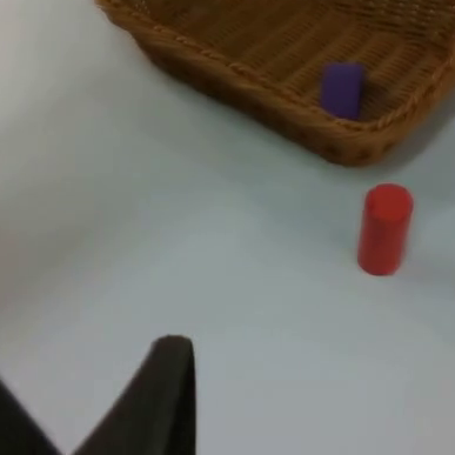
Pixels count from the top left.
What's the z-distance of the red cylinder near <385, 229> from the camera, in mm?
Around 424 millimetres.
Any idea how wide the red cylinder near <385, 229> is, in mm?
Around 27 millimetres, I'd say.
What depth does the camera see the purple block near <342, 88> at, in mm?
Maybe 532 millimetres.
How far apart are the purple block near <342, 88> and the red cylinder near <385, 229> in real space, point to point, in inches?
Around 5.8 inches, point to point.
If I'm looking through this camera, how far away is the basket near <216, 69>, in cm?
Roughly 51.9 centimetres from the viewpoint.
